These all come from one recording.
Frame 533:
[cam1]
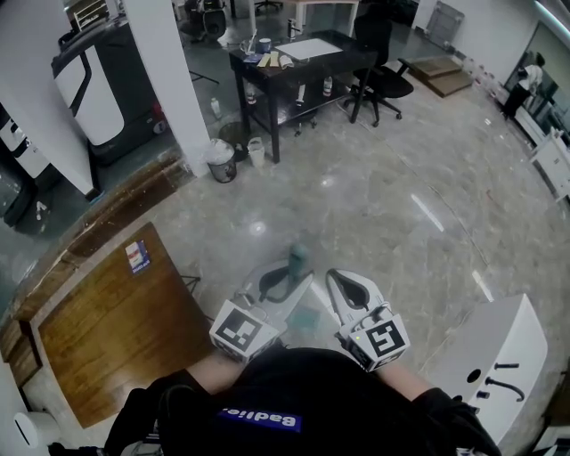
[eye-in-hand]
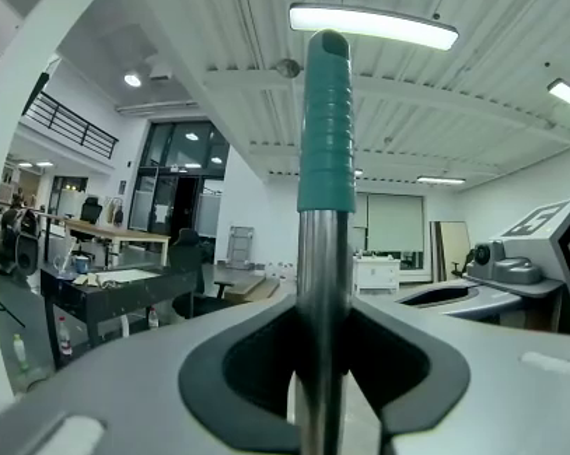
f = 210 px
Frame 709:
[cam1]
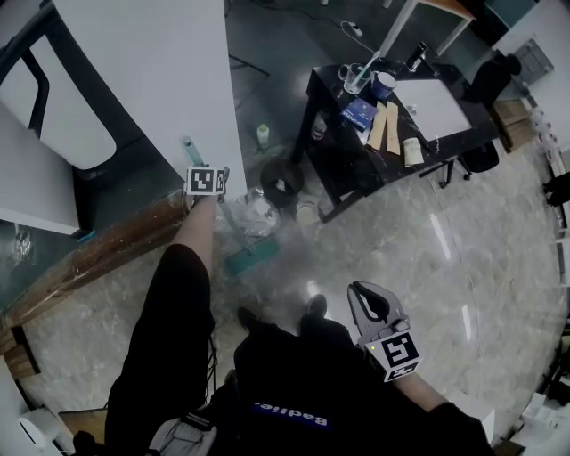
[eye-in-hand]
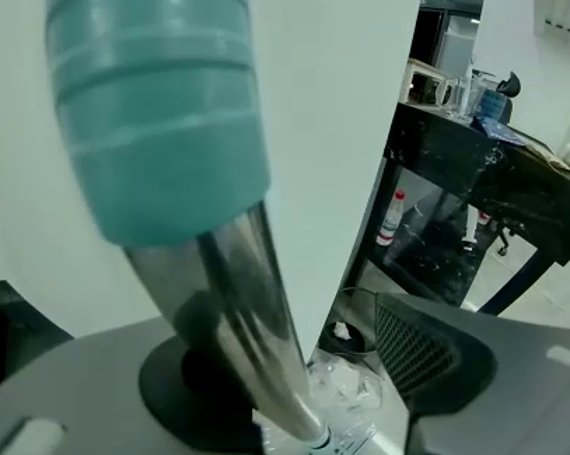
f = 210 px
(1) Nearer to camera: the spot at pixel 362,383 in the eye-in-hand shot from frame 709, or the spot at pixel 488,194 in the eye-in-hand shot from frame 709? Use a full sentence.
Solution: That's the spot at pixel 488,194 in the eye-in-hand shot from frame 709.
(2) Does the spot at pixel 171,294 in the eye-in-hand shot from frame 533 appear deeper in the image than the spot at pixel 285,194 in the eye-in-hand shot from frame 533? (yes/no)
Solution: no
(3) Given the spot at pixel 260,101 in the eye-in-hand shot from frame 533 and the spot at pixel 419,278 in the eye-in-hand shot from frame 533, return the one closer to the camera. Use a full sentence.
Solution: The nearer one is the spot at pixel 260,101 in the eye-in-hand shot from frame 533.
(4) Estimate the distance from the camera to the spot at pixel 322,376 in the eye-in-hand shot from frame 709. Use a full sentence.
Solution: The spot at pixel 322,376 in the eye-in-hand shot from frame 709 sits about 0.49 m away.
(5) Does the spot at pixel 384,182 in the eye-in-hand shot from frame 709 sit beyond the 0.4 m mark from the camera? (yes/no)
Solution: yes
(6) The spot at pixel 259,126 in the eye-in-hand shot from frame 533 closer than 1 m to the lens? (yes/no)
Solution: no
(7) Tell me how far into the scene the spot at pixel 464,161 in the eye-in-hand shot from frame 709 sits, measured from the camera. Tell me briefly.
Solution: It's about 0.32 m away.
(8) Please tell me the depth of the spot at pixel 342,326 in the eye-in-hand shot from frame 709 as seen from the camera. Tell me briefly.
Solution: It's 0.84 m away.
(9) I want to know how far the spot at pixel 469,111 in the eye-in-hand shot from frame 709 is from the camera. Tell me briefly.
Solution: Looks like 0.32 m.
